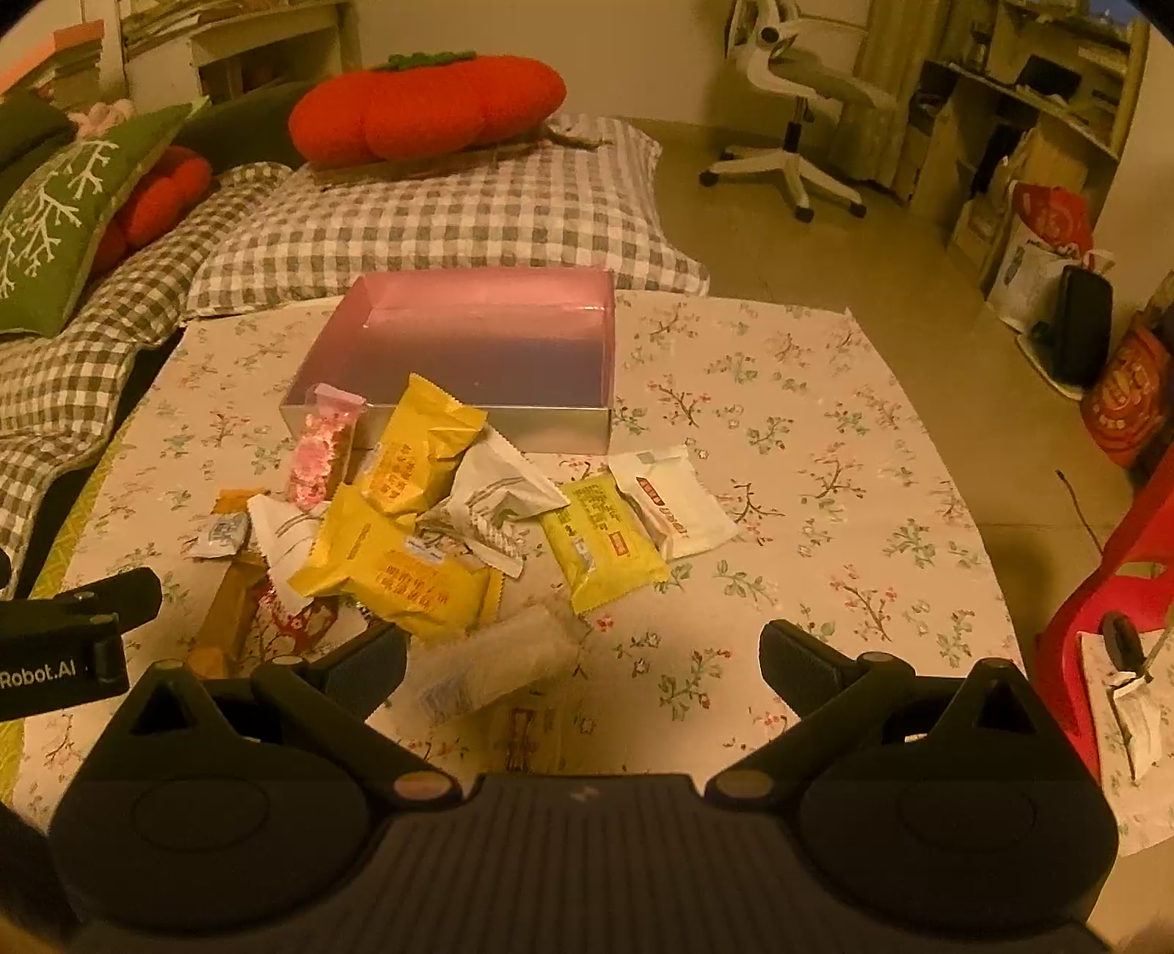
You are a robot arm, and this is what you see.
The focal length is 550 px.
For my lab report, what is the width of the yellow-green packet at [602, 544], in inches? 2.2 in
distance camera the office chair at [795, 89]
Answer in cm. 114.2 cm
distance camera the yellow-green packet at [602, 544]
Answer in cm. 31.8 cm
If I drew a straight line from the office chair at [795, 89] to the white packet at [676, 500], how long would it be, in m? 1.513 m
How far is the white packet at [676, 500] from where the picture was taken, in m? 0.354 m
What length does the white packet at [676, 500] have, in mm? 82 mm
